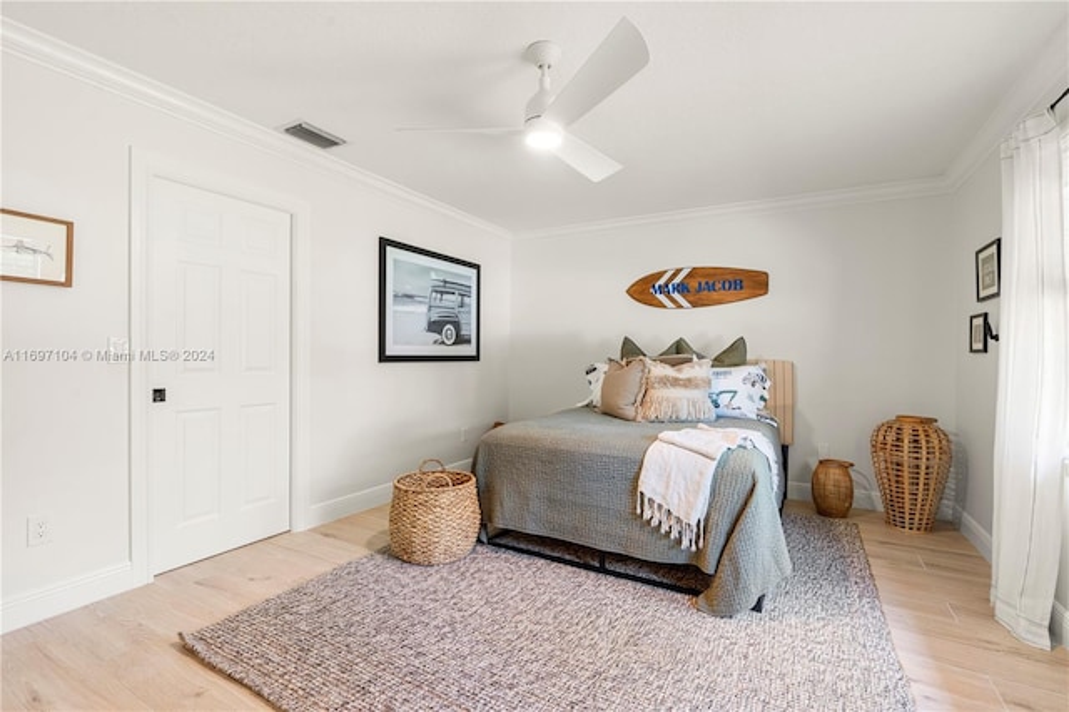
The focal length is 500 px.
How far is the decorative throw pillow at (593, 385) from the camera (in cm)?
383.5
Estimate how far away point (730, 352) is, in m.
3.775
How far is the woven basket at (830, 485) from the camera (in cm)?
335.0
